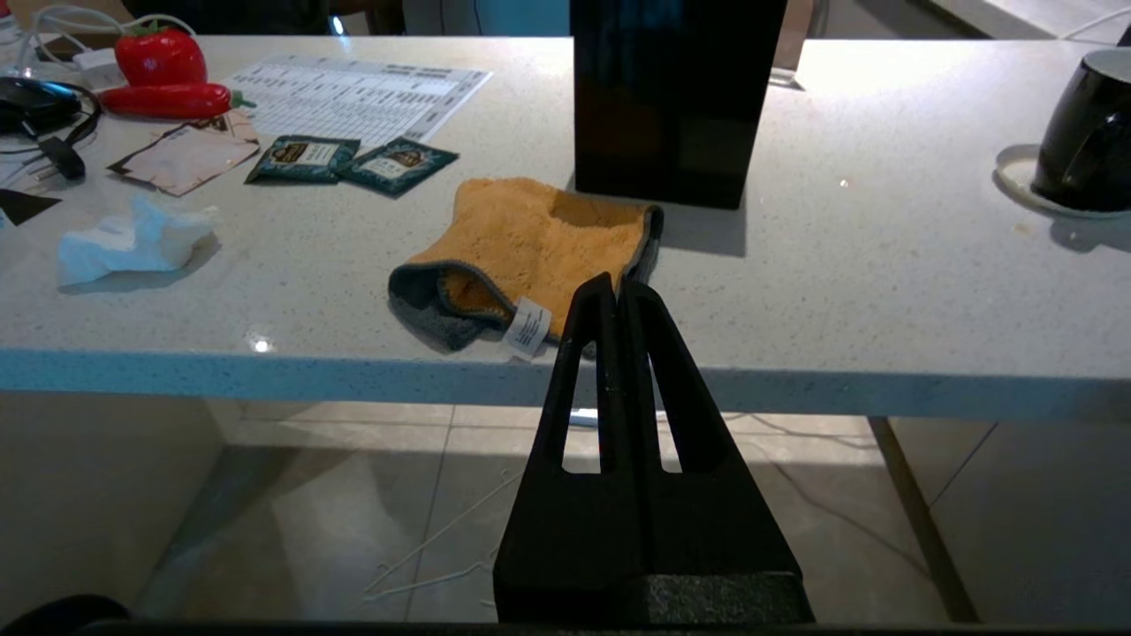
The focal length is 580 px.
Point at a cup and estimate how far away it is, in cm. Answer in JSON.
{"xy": [1081, 179], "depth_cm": 42.3}
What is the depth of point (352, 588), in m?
1.132
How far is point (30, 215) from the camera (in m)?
0.390
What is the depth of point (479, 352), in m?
0.297
